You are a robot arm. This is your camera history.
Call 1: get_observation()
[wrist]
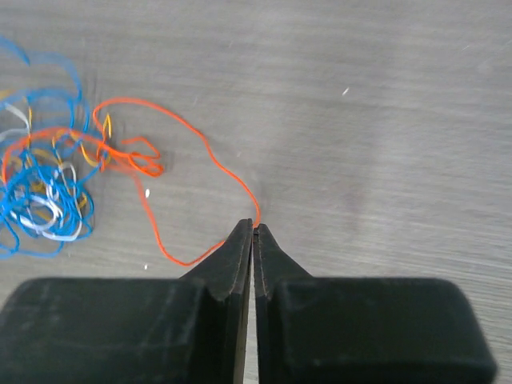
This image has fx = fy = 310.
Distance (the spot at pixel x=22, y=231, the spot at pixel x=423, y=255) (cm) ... 33.2
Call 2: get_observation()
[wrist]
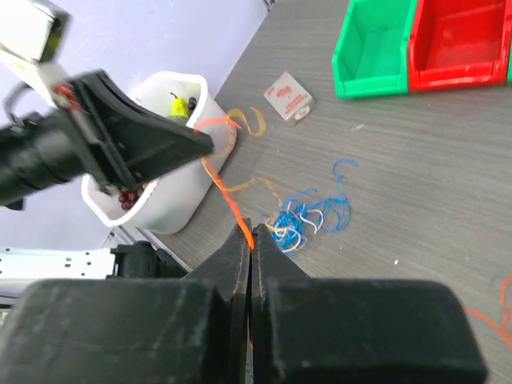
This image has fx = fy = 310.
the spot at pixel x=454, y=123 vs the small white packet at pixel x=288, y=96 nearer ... spot at pixel x=454, y=123
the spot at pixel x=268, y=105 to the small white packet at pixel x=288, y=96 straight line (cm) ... 7.3
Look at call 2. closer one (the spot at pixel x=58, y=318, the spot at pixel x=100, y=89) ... spot at pixel x=58, y=318
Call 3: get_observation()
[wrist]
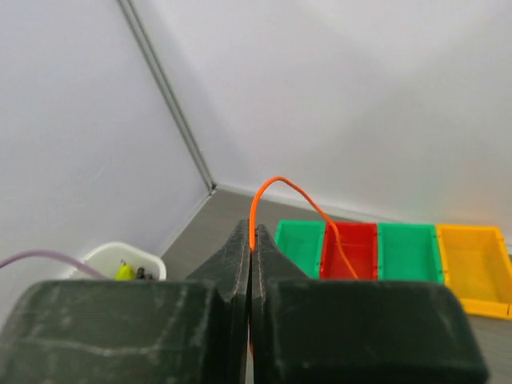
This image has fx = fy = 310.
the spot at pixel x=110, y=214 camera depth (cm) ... 84.6
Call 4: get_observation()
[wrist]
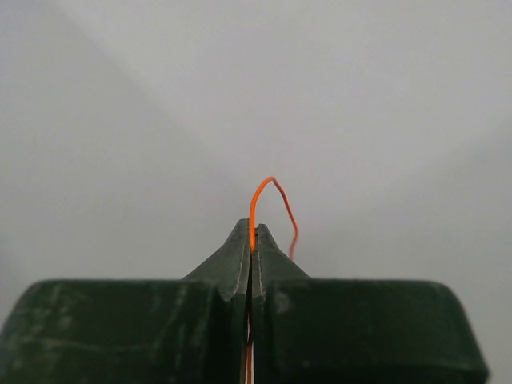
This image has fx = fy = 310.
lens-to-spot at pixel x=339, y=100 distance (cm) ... 31.6
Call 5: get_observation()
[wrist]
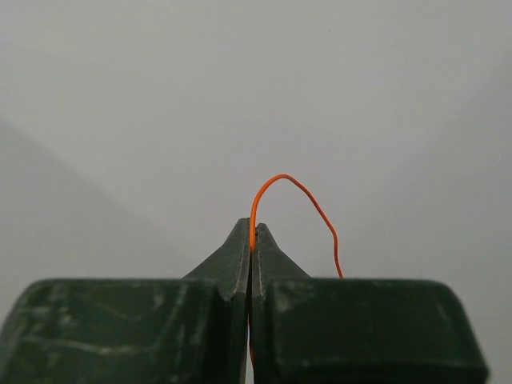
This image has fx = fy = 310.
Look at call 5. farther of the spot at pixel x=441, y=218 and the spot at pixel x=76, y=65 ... spot at pixel x=76, y=65
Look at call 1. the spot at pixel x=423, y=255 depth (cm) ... 23.5
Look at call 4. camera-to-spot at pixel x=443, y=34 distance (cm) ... 27.6
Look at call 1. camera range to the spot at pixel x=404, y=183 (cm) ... 23.1
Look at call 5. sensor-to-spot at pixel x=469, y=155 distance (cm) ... 24.4
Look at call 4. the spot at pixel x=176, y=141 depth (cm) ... 37.1
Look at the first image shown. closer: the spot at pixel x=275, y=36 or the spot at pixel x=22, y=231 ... spot at pixel x=275, y=36
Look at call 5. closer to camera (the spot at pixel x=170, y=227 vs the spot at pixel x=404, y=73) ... spot at pixel x=404, y=73
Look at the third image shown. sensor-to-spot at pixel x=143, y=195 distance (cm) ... 92.5
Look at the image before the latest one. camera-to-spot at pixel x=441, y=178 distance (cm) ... 32.3
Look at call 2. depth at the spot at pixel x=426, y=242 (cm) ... 40.9
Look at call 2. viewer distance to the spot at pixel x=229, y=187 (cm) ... 65.6
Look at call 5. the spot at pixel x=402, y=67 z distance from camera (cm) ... 24.8
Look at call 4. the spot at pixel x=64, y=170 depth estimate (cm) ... 42.1
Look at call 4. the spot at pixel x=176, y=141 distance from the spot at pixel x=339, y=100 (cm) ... 19.0
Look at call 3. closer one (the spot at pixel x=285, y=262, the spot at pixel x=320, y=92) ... spot at pixel x=285, y=262
